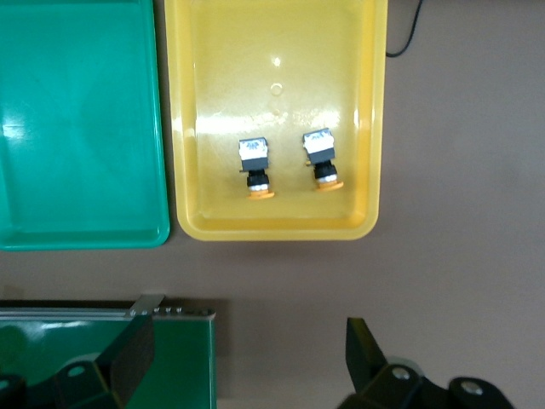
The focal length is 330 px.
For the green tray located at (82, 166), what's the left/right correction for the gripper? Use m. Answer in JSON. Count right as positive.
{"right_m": -0.252}
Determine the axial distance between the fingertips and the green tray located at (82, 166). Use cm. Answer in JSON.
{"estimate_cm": 30.2}
